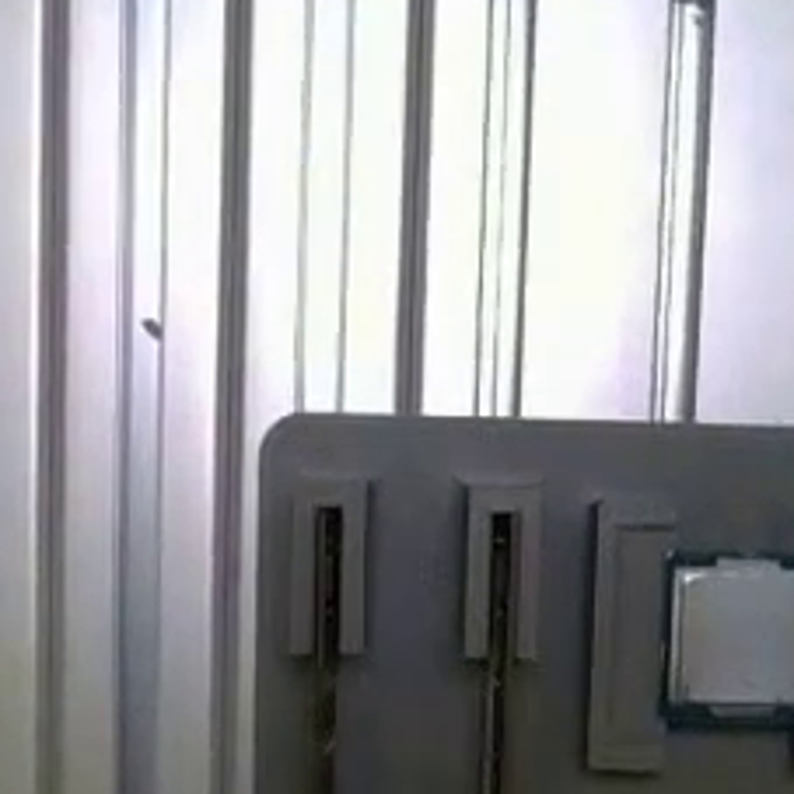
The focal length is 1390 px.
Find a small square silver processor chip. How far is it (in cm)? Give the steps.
Location: (746, 652)
Edges: (746, 557), (746, 725)
Apparent span = 725 - 557 = 168 px
True span ≈ 3.7 cm
Distance = focal length * true span / apparent span = 1390 * 3.7 / 168 = 30.6 cm
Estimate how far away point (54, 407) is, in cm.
30.8
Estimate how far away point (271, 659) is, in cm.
30.7
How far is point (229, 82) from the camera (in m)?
0.301
